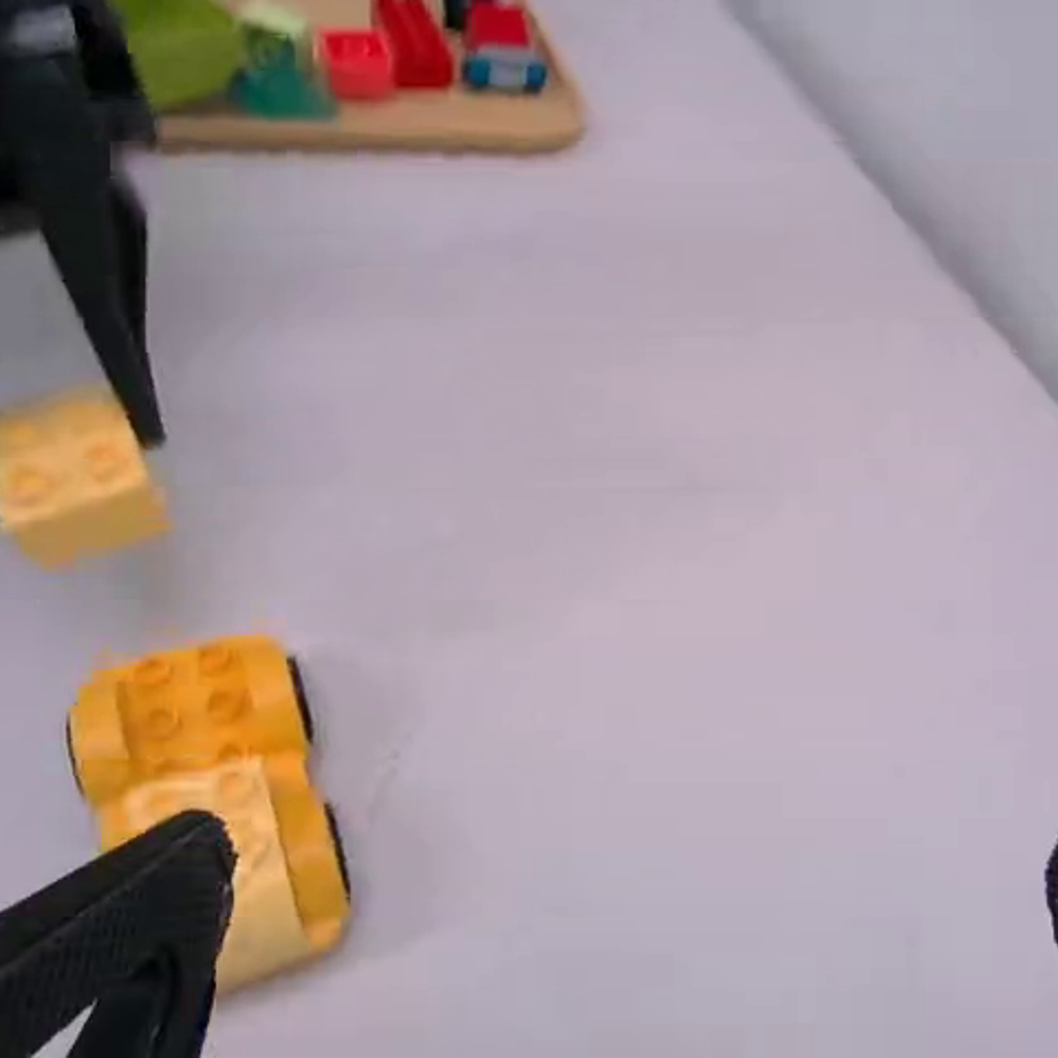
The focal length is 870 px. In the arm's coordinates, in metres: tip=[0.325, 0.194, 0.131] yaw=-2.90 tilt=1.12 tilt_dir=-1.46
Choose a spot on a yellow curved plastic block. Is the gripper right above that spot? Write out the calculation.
Yellow curved plastic block: pixel (78, 494)
Going straight down, the gripper lands at: (488, 1054)
Error right in the picture ≈ -0.114 m
Error up in the picture ≈ 0.099 m
Picture right, in the arm's axes = (cos(yaw), sin(yaw)) = (cos(-2.90), sin(-2.90)) = (-0.971, -0.239)
Picture up, in the arm's axes = (-sin(yaw), cos(yaw)) = (0.239, -0.971)
Move = error right · picture right + error up · picture up = -0.114 · (-0.971, -0.239) + 0.099 · (0.239, -0.971) = (0.134, -0.069) m
New position = tip + move = (0.325, 0.194) + (0.134, -0.069) = (0.459, 0.125) m
Distance to move = √(0.134² + (-0.069)²) = 0.151 m
Lined up (within 0.02 m)? 0.151 ≥ 0.02, so no
